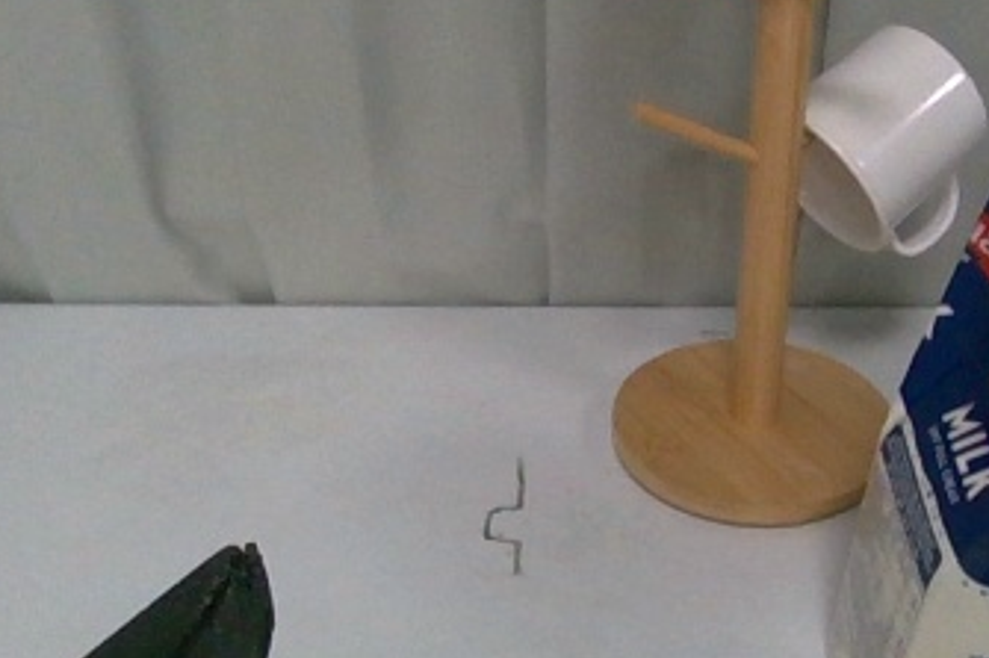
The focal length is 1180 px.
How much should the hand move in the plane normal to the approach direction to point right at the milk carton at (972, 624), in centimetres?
right by 8.1 centimetres; down by 15.1 centimetres
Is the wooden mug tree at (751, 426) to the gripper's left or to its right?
right
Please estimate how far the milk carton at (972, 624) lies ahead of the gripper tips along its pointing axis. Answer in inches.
5.7 inches
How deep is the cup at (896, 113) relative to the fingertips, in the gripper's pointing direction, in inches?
13.7 inches
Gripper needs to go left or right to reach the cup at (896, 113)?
right
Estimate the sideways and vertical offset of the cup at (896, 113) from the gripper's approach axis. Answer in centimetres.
right by 9.5 centimetres; down by 8.9 centimetres
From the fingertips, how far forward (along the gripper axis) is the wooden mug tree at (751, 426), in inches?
13.3 inches
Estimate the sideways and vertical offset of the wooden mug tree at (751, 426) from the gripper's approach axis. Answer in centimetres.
right by 4.7 centimetres; down by 22.8 centimetres
